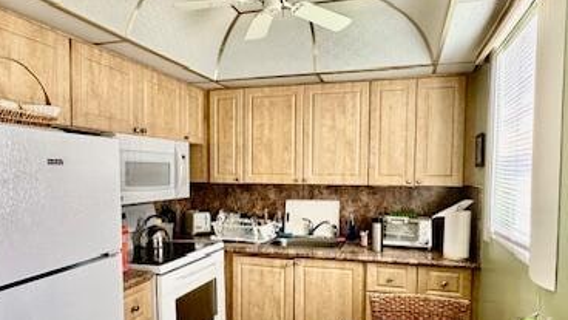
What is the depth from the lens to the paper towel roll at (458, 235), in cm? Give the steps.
Opposite edges: (459, 210), (456, 260)
Real span parallel to the image plane ≈ 35.8 cm
Apparent span = √((459 - 456)² + (260 - 210)²) = 50 px
Focal length ≈ 400 px
Depth = focal length · real span / apparent span = 400 · 35.8 / 50 = 286.4 cm
